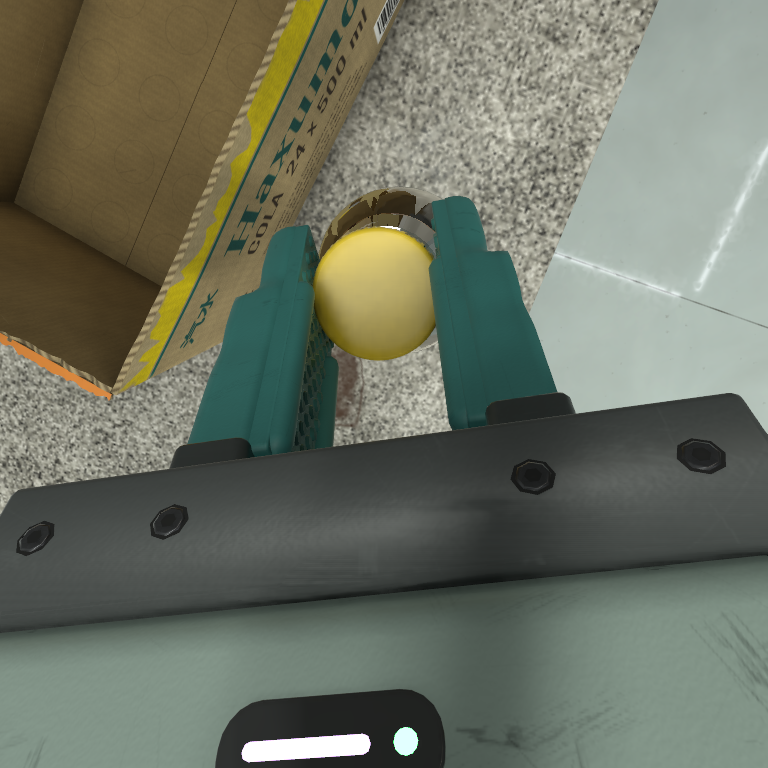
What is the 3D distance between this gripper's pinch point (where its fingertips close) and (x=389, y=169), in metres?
0.417

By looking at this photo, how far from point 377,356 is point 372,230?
0.029m

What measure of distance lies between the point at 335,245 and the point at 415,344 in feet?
0.097

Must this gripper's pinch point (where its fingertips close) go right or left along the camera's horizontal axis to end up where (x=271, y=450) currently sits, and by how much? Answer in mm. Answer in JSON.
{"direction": "left", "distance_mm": 17}

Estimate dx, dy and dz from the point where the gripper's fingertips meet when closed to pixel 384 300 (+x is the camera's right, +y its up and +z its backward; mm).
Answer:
(1, -14, 20)

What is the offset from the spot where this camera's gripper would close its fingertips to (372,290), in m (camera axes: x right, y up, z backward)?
(-0.002, -0.012, 0.020)

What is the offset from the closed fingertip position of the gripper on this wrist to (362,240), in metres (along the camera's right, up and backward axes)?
(-0.004, -0.001, 0.023)

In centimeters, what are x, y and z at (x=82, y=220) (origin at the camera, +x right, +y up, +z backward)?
(-30.5, 16.6, -56.3)

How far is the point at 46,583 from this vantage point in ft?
0.210

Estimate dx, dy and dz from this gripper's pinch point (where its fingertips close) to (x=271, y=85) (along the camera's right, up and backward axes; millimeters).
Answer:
(-63, 136, -167)

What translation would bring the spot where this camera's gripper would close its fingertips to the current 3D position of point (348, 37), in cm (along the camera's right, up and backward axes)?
(-2.5, 21.7, -25.3)

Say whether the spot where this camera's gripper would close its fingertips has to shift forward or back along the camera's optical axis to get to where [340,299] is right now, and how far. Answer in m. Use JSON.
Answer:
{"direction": "back", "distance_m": 0.019}

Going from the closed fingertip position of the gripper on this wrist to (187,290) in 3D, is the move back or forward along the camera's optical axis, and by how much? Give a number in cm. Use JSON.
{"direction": "forward", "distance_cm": 21.8}

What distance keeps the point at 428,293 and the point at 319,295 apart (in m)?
0.026

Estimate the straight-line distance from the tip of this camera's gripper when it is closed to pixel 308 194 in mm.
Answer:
427

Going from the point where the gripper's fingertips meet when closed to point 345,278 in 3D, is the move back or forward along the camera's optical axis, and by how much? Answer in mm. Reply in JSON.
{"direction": "back", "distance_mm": 20}

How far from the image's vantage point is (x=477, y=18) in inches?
19.37

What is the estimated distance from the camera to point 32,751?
0.050m

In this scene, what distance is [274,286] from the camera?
0.121 metres

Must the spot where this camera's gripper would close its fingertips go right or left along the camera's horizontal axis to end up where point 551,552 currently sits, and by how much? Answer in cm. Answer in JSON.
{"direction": "right", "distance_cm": 1.8}
